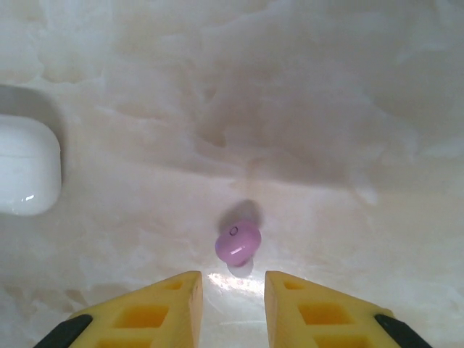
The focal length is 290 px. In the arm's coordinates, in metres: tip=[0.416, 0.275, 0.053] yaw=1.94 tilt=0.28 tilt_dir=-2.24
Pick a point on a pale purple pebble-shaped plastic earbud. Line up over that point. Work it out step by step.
Pale purple pebble-shaped plastic earbud: pixel (239, 241)
Going straight down, the gripper lands at: (243, 245)
Offset right in the image ≈ -0.002 m
Offset up in the image ≈ 0.002 m
Image right, in the arm's axes = (cos(yaw), sin(yaw)) = (cos(1.94), sin(1.94)) = (-0.361, 0.933)
Image up, in the arm's axes = (-sin(yaw), cos(yaw)) = (-0.933, -0.361)
Move = offset right × image right + offset up × image up = -0.002 × (-0.361, 0.933) + 0.002 × (-0.933, -0.361) = (-0.001, -0.003) m
Target = tip + move = (0.416, 0.275) + (-0.001, -0.003) = (0.415, 0.272) m
Length of the move = √((-0.001)² + (-0.003)²) = 0.003 m
Already lined up (within 0.02 m)? 0.003 < 0.02, so yes
